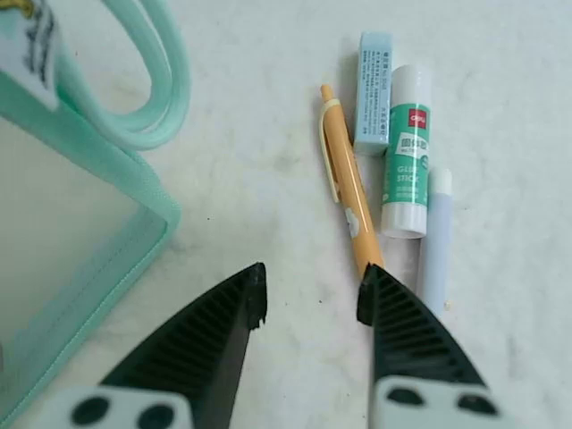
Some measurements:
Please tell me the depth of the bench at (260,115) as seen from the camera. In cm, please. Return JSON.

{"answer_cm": 20.3}

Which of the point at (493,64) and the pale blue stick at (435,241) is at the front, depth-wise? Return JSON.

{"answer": "pale blue stick at (435,241)"}

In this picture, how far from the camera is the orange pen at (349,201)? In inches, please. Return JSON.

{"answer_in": 7.3}

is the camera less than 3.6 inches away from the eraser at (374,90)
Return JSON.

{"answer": false}

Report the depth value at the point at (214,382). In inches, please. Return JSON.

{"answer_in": 3.3}

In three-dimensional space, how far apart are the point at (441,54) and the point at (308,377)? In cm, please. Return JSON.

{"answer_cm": 17.4}

